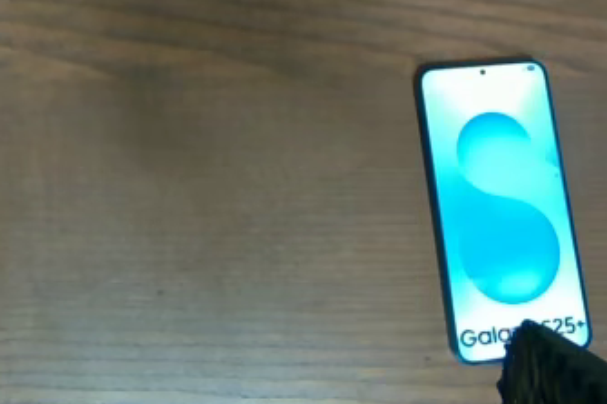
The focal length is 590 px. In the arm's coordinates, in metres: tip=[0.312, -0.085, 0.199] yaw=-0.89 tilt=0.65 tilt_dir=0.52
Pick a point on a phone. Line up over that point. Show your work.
Phone: pixel (497, 182)
Going straight down, the gripper lands at: (192, 287)
Offset right in the image: about 0.161 m
Offset up in the image: about 0.056 m
Image right, in the arm's axes = (cos(yaw), sin(yaw)) = (cos(-0.89), sin(-0.89)) = (0.629, -0.777)
Image up, in the arm's axes = (-sin(yaw), cos(yaw)) = (0.777, 0.629)
Move = offset right * image right + offset up * image up = 0.161 * (0.629, -0.777) + 0.056 * (0.777, 0.629) = (0.145, -0.090) m
Target = tip + move = (0.312, -0.085) + (0.145, -0.090) = (0.457, -0.175) m
Distance to move = sqrt(0.145^2 + (-0.090)^2) = 0.171 m
Already lined up (within 0.02 m)? 0.171 >= 0.02, so no
